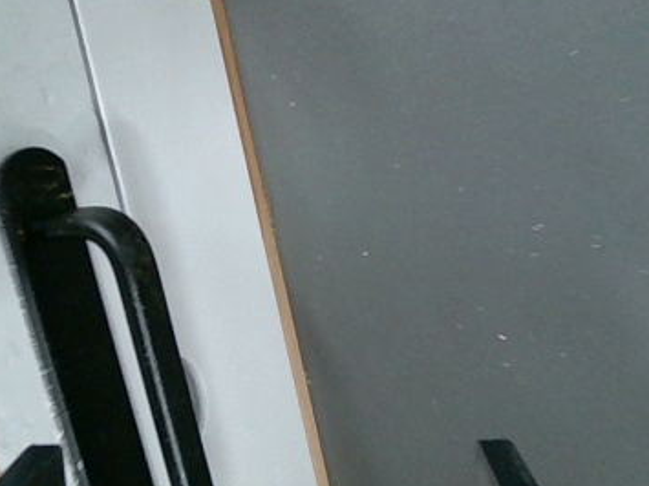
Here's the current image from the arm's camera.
Looking at this photo, what's the depth of the black bar handle seen at (121,415)? Report lengths in centimetres. Round it.
=> 23 cm
Estimate the real-world distance between the point at (189,63) and the black bar handle seen at (121,415). Report lengths in centimetres. Round it.
=> 15 cm
Find the depth of the point at (452,333). Report lengths in centimetres. Round it.
=> 35 cm
Depth to the point at (53,11), please. Report lengths in centimetres. Round it.
=> 23 cm
